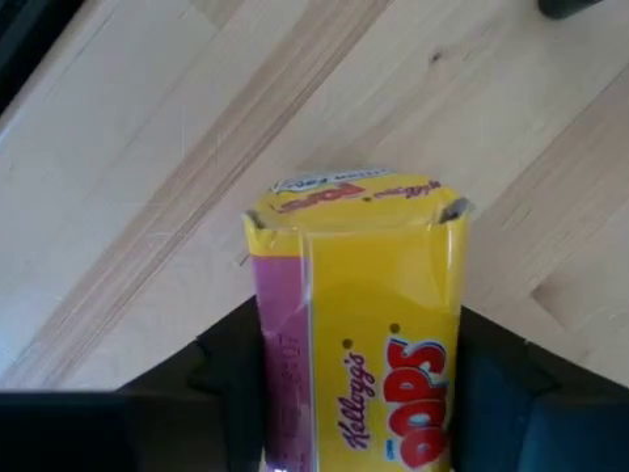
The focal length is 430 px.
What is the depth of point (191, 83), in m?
0.18
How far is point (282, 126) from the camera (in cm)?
18.9
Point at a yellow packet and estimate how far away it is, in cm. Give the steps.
Pixel: (355, 234)
Opposite edges: (260, 321), (457, 319)
Apparent size = √((457 - 260)² + (321 - 319)²) = 197 px
True size ≈ 3.6 cm
Depth = focal length · true size / apparent size = 430 · 3.6 / 197 = 7.9 cm
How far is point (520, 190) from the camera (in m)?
0.20
